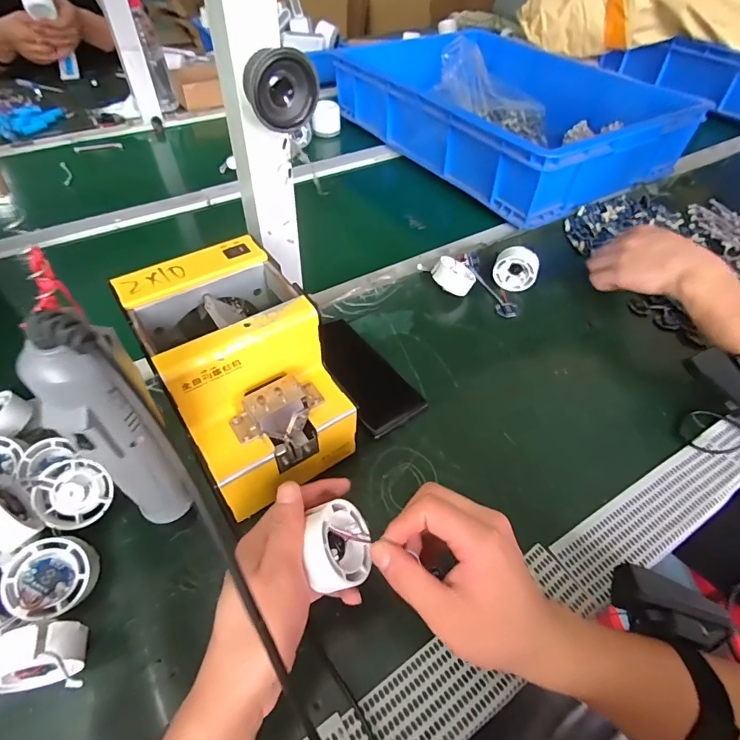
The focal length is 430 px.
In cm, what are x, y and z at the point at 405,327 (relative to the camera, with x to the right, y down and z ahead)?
(4.4, -5.3, 53.3)

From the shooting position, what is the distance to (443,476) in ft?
1.329

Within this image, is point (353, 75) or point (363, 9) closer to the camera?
point (353, 75)

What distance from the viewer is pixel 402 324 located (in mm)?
535

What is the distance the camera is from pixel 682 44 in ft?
3.301

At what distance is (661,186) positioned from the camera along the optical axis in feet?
2.543

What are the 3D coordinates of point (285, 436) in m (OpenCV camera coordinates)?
(-0.067, 0.053, 0.344)

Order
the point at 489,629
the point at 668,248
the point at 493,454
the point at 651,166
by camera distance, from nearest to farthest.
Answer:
the point at 489,629 < the point at 493,454 < the point at 668,248 < the point at 651,166

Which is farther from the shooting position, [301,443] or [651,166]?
[651,166]

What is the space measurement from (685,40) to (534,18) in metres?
0.346

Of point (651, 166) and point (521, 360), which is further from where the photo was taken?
point (651, 166)

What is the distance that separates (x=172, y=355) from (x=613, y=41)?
4.266 ft

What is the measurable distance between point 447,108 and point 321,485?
659 mm

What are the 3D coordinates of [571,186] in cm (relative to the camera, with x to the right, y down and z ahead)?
(31.1, -28.4, 66.6)

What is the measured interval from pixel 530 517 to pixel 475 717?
0.501ft

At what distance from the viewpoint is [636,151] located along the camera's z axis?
67.7cm

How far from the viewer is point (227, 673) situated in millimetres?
239

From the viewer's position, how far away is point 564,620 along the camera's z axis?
0.902 ft

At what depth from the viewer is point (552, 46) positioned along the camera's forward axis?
1.090 meters

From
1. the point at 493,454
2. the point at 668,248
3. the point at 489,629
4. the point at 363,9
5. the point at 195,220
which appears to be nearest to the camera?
the point at 489,629

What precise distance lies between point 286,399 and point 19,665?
0.232 m

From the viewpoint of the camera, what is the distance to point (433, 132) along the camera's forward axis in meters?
0.747

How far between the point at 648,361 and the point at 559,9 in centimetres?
98.3
